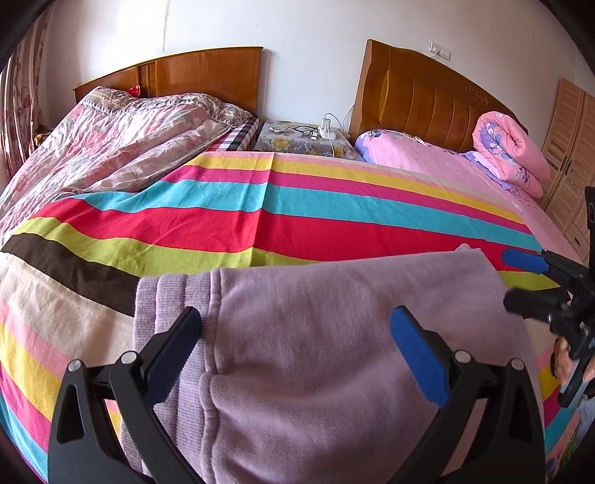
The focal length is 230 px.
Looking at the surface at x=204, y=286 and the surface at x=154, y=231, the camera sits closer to the surface at x=204, y=286.
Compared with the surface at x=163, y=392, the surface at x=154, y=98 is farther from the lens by 0.905 m.
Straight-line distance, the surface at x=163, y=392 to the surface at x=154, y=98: 1.522 m.
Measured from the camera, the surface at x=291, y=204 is 0.282 m away.
